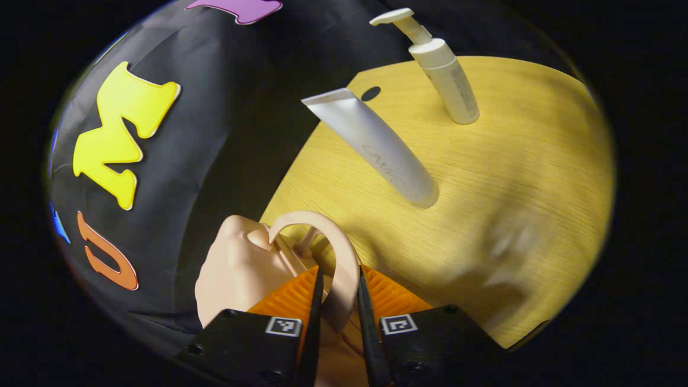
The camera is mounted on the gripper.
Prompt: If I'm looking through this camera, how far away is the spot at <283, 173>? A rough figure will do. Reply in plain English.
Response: The scene depth at the spot at <283, 173> is 40 cm.

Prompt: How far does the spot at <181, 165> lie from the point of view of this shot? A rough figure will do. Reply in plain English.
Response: From the viewpoint of this photo, the spot at <181, 165> is 26 cm away.

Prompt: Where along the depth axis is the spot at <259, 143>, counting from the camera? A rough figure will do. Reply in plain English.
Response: From the viewpoint of this photo, the spot at <259, 143> is 34 cm away.

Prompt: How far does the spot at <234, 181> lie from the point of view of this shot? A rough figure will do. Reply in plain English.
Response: In this image, the depth of the spot at <234, 181> is roughly 34 cm.

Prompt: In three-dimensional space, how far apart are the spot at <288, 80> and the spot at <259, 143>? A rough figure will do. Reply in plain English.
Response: The spot at <259, 143> lies at a distance from the spot at <288, 80> of about 17 cm.

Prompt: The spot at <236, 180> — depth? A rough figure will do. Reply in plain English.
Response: Measured from the camera, the spot at <236, 180> is 34 cm away.

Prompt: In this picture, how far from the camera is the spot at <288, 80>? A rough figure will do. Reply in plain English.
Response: The camera is separated from the spot at <288, 80> by 32 cm.

